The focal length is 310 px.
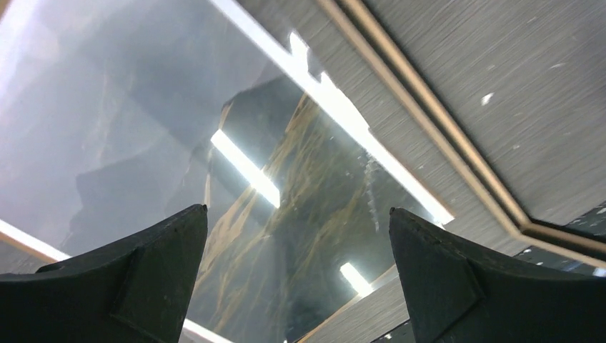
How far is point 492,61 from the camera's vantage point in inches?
10.30

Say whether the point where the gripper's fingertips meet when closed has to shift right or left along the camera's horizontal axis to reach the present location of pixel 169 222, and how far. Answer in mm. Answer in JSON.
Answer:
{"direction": "left", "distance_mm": 48}

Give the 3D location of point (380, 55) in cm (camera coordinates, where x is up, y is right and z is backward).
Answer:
(9.6, 6.3, -25.1)

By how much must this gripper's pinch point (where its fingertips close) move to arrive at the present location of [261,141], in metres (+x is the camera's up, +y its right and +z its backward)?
(0.046, -0.034, -0.122)

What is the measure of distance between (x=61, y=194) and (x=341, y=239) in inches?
10.54

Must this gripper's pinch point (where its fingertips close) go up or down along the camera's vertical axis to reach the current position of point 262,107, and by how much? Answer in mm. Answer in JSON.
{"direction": "up", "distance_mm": 73}

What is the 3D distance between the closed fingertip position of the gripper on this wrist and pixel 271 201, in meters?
0.151

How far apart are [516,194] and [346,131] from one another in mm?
200

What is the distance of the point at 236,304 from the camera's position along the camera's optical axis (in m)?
0.349

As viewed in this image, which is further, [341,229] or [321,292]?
[321,292]

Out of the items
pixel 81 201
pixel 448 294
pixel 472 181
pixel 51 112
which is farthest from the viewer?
pixel 472 181

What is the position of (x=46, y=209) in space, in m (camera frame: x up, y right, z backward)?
(-0.033, -0.237, -0.282)

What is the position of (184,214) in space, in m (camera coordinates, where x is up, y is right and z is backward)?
(-0.017, -0.048, -0.125)

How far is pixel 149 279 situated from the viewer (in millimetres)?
92

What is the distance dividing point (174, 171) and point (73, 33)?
0.126 m

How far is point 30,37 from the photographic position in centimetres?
22.4

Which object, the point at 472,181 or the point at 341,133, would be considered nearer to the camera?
the point at 341,133

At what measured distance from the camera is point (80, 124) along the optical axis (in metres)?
0.253

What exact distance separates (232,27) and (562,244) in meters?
0.419

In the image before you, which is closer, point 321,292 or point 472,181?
point 472,181

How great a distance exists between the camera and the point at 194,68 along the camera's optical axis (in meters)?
0.242

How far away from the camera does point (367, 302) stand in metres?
0.367

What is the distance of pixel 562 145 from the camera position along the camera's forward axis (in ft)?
0.988

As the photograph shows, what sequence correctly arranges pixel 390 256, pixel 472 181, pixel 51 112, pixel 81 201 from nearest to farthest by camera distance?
pixel 51 112 < pixel 81 201 < pixel 472 181 < pixel 390 256

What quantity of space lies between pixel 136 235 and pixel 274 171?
18.6 centimetres

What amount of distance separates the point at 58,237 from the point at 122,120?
0.470ft

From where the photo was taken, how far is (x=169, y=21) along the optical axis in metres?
0.227
